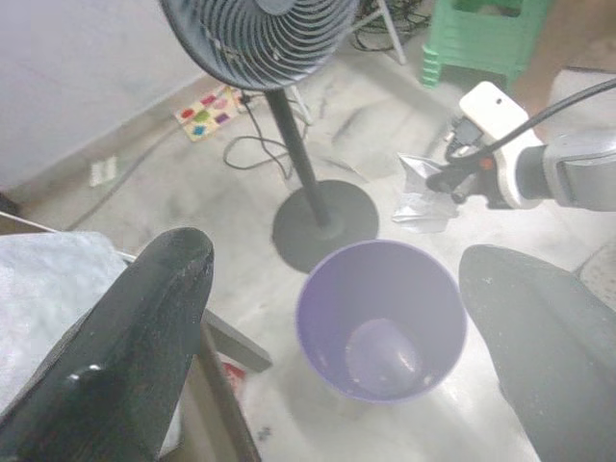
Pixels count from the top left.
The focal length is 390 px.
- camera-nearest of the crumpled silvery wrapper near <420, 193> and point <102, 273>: Point <102, 273>.
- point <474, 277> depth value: 4 inches.
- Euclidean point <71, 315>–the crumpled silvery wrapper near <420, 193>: 14 inches.
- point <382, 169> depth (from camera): 45 inches.
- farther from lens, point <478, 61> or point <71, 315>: Point <478, 61>.
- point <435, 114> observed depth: 48 inches.
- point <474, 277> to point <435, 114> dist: 48 inches.
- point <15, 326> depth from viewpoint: 9 inches.
